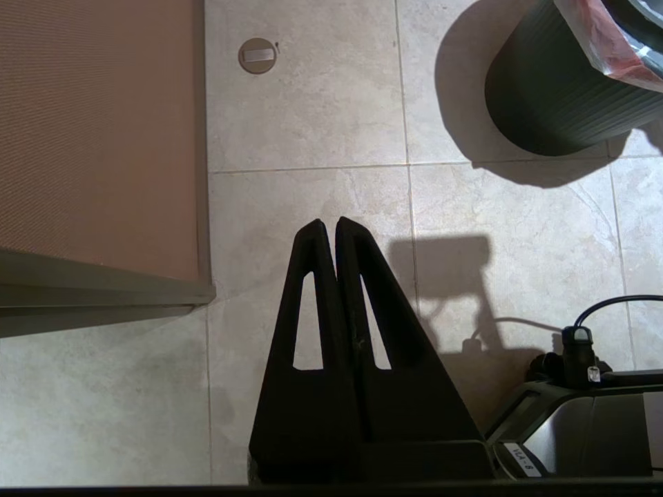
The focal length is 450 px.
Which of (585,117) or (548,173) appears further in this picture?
(548,173)

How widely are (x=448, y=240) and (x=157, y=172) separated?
430mm

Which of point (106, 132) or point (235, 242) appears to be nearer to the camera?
point (106, 132)

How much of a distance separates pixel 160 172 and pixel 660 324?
0.719m

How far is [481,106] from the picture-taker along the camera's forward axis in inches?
28.10

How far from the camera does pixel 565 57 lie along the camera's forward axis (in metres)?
0.519

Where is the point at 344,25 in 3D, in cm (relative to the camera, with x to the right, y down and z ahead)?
(1.7, -34.8, 71.1)

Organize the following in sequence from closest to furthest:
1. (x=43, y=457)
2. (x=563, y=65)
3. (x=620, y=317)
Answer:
(x=563, y=65), (x=43, y=457), (x=620, y=317)

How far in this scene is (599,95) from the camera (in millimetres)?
523

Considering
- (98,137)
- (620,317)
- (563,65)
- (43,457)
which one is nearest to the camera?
(98,137)

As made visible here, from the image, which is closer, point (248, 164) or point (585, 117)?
point (585, 117)

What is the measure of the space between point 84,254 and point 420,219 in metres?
0.496

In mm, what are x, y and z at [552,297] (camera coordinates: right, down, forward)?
(317, 72, 686)

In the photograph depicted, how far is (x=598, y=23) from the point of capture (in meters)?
0.441

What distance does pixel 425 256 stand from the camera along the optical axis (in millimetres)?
676

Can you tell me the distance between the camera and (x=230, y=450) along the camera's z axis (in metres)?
0.617

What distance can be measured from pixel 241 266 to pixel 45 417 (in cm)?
35.0

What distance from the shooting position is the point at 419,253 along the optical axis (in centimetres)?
67.5

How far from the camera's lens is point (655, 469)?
423mm

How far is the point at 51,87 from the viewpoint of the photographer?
0.270 metres

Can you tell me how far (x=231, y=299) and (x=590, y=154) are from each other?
0.581 m

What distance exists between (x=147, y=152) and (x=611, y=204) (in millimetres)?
661

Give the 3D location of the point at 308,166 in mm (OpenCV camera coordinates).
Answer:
(-38, -122, 676)
